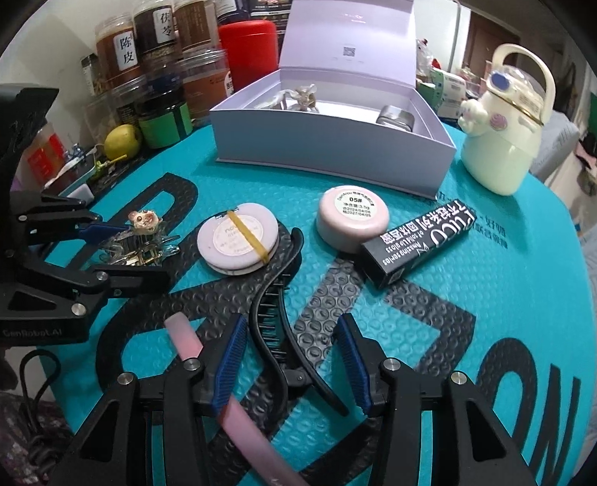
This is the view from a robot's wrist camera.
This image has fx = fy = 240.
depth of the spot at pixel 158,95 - 8.1 in.
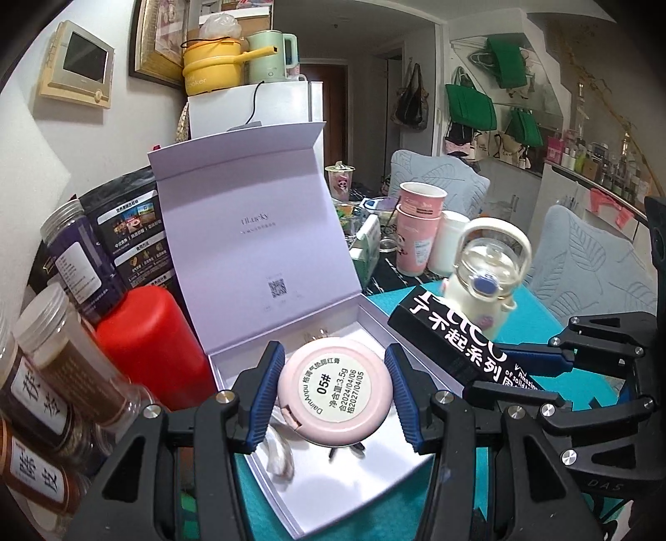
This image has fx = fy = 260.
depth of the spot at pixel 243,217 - 11.4 in.
